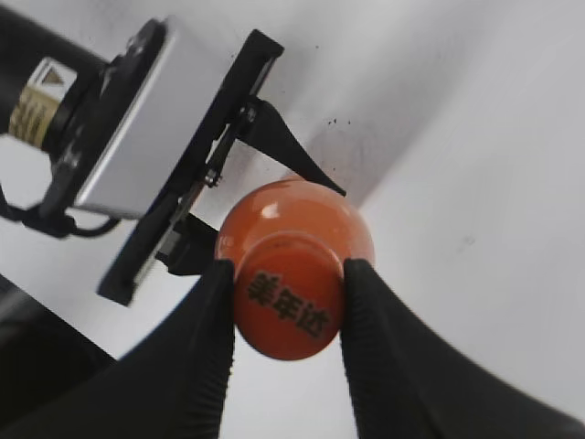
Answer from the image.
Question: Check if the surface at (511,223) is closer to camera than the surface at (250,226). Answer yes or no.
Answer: no

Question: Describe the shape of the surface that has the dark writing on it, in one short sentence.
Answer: It is round.

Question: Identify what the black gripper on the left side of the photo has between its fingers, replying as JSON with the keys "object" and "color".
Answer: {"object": "bottle", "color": "orange"}

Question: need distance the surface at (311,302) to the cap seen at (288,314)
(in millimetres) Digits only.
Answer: 7

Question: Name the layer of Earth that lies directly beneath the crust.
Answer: The mantle

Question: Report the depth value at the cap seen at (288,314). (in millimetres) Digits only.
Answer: 114

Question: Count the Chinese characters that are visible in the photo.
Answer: Three characters

